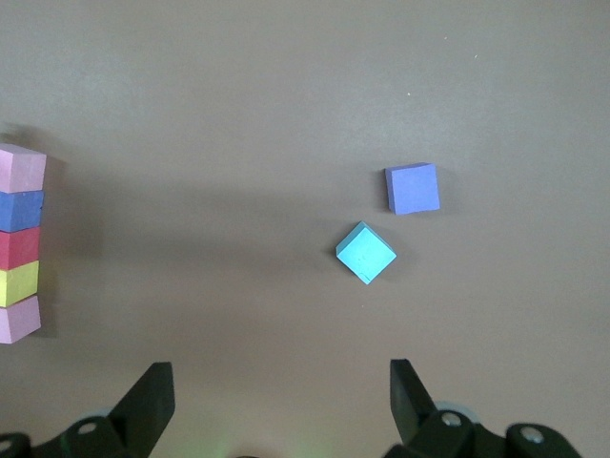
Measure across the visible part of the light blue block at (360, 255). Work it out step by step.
True size ≈ 5.9 cm
Endpoints: (349, 267), (379, 238)
Size in pixels = sqrt((379 - 349)^2 + (267 - 238)^2) = 42 px
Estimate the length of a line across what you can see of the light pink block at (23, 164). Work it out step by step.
True size ≈ 6.5 cm
Endpoints: (23, 148), (23, 191)
Size in pixels = 191 - 148 = 43 px
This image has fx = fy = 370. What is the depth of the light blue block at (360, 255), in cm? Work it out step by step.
Depth = focal length * true size / size in pixels = 370 * 5.9 / 42 = 52.0 cm
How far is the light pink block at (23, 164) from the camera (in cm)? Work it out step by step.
Depth = focal length * true size / size in pixels = 370 * 6.5 / 43 = 55.9 cm
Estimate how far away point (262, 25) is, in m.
0.521
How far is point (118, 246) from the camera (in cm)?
59.9
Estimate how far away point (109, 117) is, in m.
0.560
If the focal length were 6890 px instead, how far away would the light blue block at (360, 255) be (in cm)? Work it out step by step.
Depth = focal length * true size / size in pixels = 6890 * 5.9 / 42 = 967.9 cm
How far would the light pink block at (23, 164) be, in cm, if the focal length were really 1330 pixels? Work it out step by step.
Depth = focal length * true size / size in pixels = 1330 * 6.5 / 43 = 201.0 cm
